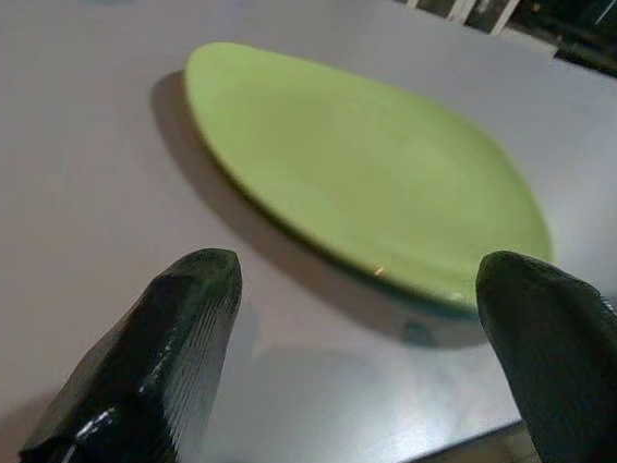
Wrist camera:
point <209, 109> z distance from camera: 192 mm
how much farther point <504, 285> is than point <590, 388>: 28 mm
point <509, 318> depth from viewpoint: 88 mm
greater camera distance (point <343, 169>, point <270, 387>): Point <343, 169>
point <305, 267> depth estimate: 153 mm
point <270, 387> / point <305, 267> distance: 47 mm
point <509, 318> ↔ point <343, 169> distance: 130 mm
